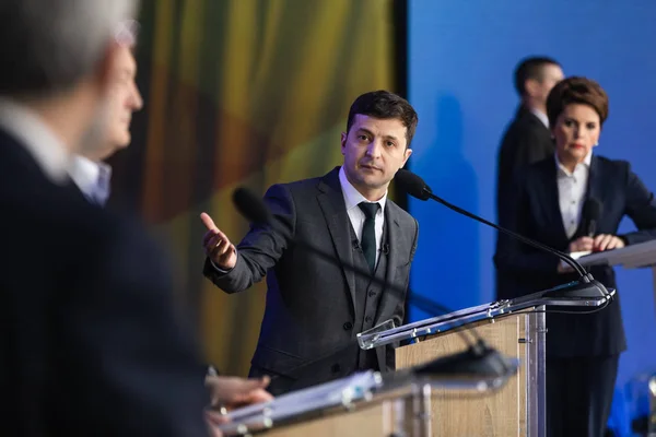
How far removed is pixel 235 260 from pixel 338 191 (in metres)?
1.14

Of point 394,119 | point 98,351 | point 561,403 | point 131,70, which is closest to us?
point 98,351

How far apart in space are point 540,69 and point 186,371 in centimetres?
830

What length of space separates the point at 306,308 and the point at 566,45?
15.2ft

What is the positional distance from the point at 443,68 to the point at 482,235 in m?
0.94

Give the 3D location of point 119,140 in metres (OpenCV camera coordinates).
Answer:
(-0.28, -0.11, 2.52)

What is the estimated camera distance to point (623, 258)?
22.3 feet

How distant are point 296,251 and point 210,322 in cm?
311

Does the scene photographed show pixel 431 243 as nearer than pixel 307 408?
No

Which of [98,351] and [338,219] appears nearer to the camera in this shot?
[98,351]

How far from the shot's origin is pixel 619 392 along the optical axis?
10195mm

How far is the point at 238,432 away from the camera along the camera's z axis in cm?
298

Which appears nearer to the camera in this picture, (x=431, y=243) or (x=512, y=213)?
(x=512, y=213)

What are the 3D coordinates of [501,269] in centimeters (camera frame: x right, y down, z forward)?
(76, 22, 823)

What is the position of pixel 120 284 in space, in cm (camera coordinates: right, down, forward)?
(-20, 7, 185)

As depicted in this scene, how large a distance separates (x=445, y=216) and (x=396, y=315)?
3.72m

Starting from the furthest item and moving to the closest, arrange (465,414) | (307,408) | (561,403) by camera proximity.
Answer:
(561,403)
(465,414)
(307,408)

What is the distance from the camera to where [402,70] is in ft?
33.1

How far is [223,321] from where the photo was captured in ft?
31.0

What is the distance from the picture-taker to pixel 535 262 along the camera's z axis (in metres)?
7.92

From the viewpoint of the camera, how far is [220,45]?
9.54 meters

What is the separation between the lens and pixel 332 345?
6219mm

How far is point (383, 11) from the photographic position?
10086 millimetres
